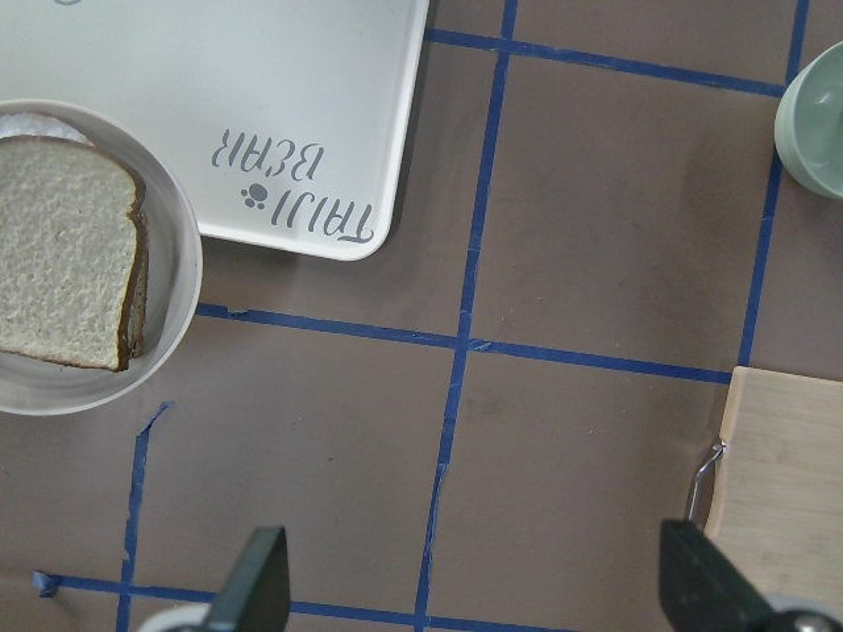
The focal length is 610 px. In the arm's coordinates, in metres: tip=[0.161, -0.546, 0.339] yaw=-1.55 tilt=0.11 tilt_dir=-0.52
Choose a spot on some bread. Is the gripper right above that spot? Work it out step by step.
Bread: pixel (74, 256)
Where the gripper would land: (418, 379)
Gap right in the picture ≈ -0.199 m
Gap up in the picture ≈ 0.092 m
Picture right, in the arm's axes = (cos(yaw), sin(yaw)) = (cos(-1.55), sin(-1.55)) = (0.021, -1.000)
Picture up, in the arm's axes = (-sin(yaw), cos(yaw)) = (1.000, 0.021)
Move = gap right × picture right + gap up × picture up = -0.199 × (0.021, -1.000) + 0.092 × (1.000, 0.021) = (0.088, 0.201) m
Target = tip + move = (0.161, -0.546) + (0.088, 0.201) = (0.249, -0.345) m
Distance to move = √(0.088² + 0.201²) = 0.219 m
Lined up (within 0.02 m)? 0.219 ≥ 0.02, so no
